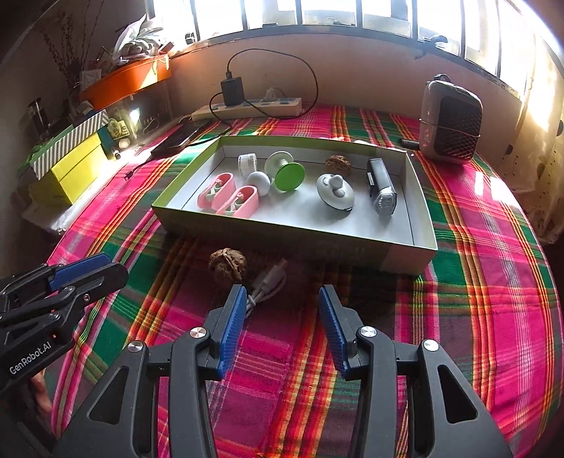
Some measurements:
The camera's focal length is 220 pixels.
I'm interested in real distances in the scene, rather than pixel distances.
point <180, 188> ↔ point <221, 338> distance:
18 cm
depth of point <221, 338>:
8 cm
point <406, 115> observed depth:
42 cm
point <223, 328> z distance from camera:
8 cm
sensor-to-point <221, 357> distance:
7 cm
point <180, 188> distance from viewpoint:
21 cm
